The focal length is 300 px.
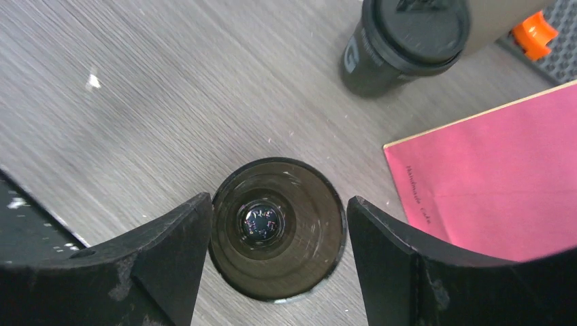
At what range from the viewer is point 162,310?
90 mm

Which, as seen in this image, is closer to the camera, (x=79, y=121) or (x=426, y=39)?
(x=426, y=39)

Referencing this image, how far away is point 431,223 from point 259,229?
159 millimetres

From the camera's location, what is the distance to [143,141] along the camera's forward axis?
0.263m

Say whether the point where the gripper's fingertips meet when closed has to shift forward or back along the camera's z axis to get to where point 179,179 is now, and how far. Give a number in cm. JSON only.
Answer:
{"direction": "forward", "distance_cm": 11.5}

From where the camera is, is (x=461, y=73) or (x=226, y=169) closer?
(x=226, y=169)

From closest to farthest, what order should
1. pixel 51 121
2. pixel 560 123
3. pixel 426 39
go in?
pixel 560 123 → pixel 426 39 → pixel 51 121

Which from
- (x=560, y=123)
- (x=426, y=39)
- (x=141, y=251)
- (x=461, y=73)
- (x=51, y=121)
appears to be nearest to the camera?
(x=141, y=251)

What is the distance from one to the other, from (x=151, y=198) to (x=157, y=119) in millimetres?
73

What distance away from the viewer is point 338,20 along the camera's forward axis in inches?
12.82

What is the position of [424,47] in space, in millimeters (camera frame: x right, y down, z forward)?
(104, -89, 217)

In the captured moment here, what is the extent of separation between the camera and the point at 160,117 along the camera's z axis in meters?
0.270

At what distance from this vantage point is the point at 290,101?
0.298 meters

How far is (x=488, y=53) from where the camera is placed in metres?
0.362

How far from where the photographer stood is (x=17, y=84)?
250mm

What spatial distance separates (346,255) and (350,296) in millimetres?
38

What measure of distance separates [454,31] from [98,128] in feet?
1.001

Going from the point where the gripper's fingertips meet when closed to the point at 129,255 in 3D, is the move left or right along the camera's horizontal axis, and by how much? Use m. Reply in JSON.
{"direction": "left", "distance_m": 0.037}

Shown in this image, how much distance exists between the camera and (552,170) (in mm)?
161

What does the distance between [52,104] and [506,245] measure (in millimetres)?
375

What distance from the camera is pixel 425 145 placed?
9.65 inches

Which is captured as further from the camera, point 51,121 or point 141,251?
point 51,121

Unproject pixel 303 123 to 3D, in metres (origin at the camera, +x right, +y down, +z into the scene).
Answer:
(0.019, -0.044, 0.297)

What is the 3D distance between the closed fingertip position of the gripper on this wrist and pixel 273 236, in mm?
118

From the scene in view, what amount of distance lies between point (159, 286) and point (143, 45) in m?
0.261

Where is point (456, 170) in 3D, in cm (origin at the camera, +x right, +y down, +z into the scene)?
(13.1, 0.3, 22.3)

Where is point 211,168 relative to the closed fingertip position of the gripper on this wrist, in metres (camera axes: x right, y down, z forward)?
(-0.065, -0.017, 0.122)
